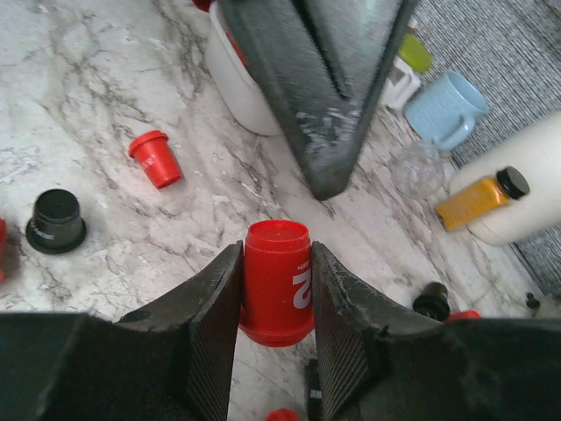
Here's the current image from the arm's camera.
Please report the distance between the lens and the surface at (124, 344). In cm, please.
Roughly 4.0 cm from the viewpoint.
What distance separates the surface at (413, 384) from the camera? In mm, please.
42 mm.
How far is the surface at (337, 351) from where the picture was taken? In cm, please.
I'd say 7.4 cm.
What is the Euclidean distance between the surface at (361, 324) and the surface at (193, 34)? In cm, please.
About 45.1 cm.
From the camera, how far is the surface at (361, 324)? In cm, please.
6.6 cm from the camera.
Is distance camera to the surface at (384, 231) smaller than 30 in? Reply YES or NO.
YES
